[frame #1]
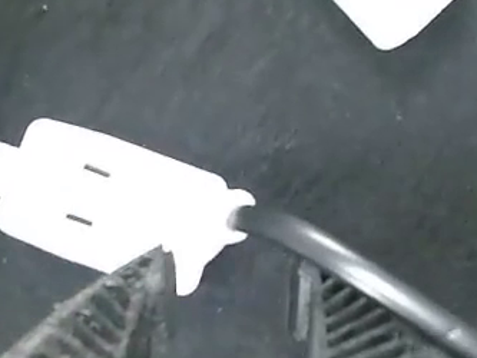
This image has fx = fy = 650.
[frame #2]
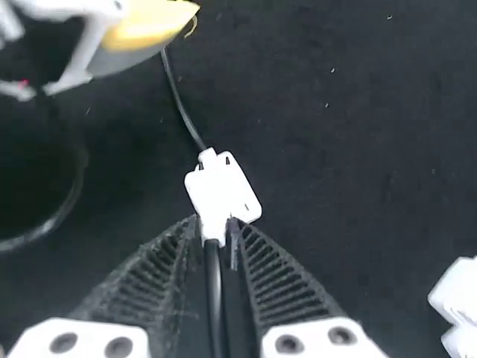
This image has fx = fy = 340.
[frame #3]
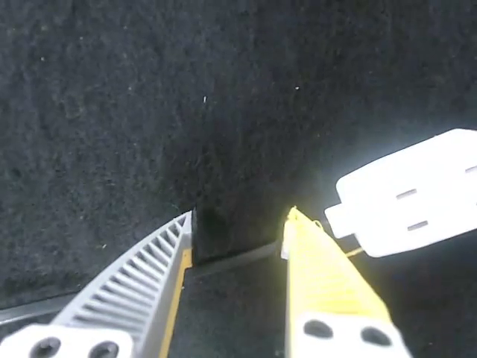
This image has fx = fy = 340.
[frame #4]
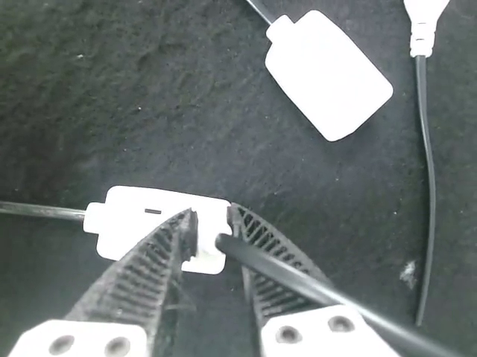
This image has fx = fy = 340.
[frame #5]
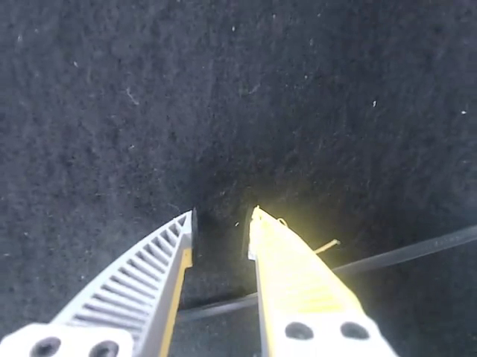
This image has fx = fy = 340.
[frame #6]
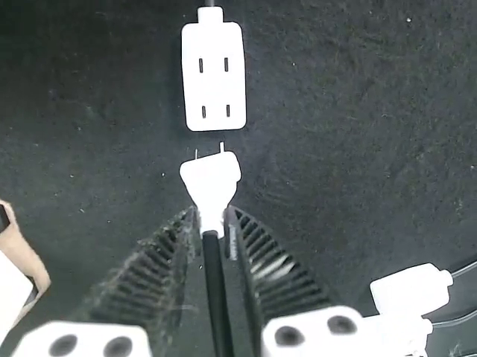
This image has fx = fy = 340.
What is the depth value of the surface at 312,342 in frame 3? 6.9 cm.
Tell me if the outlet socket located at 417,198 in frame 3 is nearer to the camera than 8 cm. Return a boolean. False
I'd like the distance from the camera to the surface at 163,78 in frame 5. 11.3 cm.
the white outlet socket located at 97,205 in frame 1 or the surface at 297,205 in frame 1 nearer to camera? The white outlet socket located at 97,205 in frame 1.
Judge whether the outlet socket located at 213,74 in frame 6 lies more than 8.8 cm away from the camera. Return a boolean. True
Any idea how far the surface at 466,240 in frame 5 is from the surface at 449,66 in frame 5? 6.5 cm.
